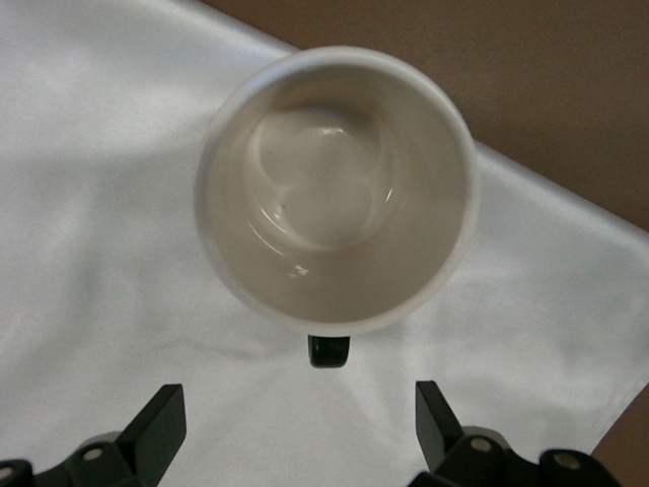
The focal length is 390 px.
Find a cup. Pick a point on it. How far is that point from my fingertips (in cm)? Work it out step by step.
Where the fingertips would meet: at (301, 388), depth ~ 16.4 cm
Cup: at (337, 188), depth ~ 20.9 cm
Forward = object depth - fingertip depth = 20.9 - 16.4 = 4.5 cm
Right of the fingertips ~ 1.6 cm
Down from the fingertips ~ -9.0 cm
Total distance = sqrt(forward**2 + right**2 + down**2) = sqrt(4.5**2 + 1.6**2 + (-9.0)**2) = 10.2 cm
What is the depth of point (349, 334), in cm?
15.1
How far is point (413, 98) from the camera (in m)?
0.187
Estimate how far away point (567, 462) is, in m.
0.094
